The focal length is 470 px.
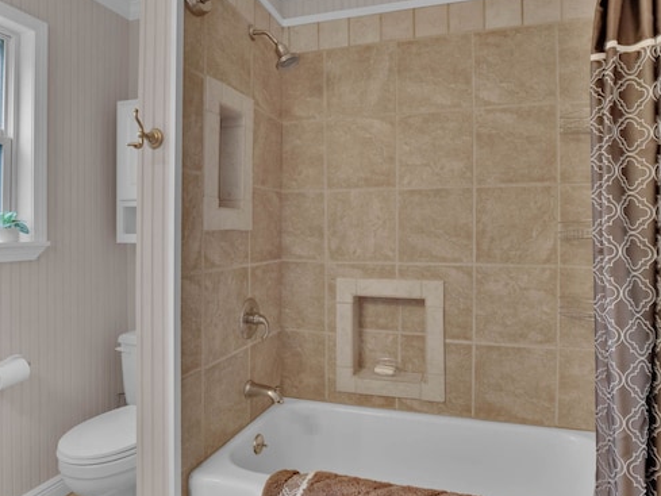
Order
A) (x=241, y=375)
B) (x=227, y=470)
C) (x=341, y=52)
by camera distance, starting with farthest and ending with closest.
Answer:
1. (x=341, y=52)
2. (x=241, y=375)
3. (x=227, y=470)

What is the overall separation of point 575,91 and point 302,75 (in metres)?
1.15

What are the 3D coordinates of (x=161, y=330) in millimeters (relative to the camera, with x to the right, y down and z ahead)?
(-487, 237, 1373)

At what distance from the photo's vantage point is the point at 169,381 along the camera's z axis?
53.8 inches

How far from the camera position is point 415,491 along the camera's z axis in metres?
1.27

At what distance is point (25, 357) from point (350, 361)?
150 centimetres

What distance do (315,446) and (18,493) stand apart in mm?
1397

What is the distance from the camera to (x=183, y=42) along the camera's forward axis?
1.37m

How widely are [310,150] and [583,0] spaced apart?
124 centimetres

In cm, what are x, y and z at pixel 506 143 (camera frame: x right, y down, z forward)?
(71, -42, 187)

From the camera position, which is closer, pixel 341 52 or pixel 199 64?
pixel 199 64

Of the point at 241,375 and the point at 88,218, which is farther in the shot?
the point at 88,218

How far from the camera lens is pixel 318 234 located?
7.05ft

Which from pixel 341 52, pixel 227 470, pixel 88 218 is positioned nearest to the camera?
pixel 227 470

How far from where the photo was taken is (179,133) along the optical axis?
1359 millimetres

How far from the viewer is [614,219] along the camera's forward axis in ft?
3.40

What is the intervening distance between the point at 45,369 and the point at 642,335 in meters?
2.46

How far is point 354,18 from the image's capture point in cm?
208

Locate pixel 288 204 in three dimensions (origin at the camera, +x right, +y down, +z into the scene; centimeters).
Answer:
(-19, -20, 218)

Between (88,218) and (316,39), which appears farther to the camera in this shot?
(88,218)

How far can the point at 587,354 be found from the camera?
5.92ft

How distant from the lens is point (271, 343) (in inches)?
81.7

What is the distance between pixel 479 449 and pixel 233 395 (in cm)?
99
